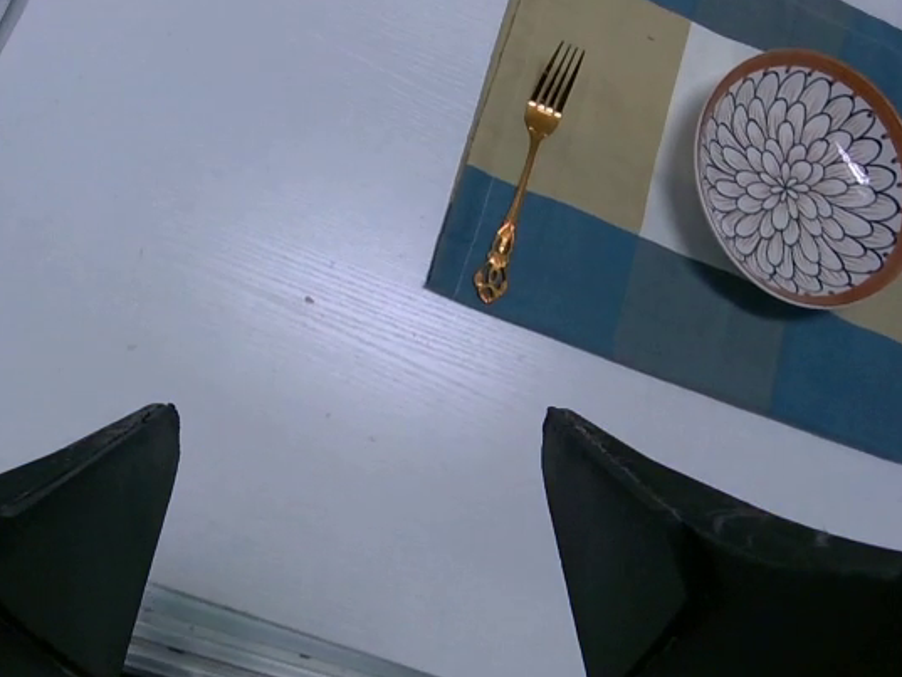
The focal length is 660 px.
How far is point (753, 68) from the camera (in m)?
0.51
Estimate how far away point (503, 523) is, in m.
0.46
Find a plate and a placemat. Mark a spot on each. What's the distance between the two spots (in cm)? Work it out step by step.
Plate: at (808, 185), depth ≈ 53.3 cm
Placemat: at (622, 274), depth ≈ 49.8 cm
Difference across the image ≈ 18.4 cm
Depth difference = 53.3 - 49.8 = 3.5 cm
Total distance = sqrt(difference across the image^2 + depth difference^2) = sqrt(18.4^2 + 3.5^2) = 18.7 cm
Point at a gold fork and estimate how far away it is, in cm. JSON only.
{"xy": [548, 101], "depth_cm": 50.1}
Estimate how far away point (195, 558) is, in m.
0.42
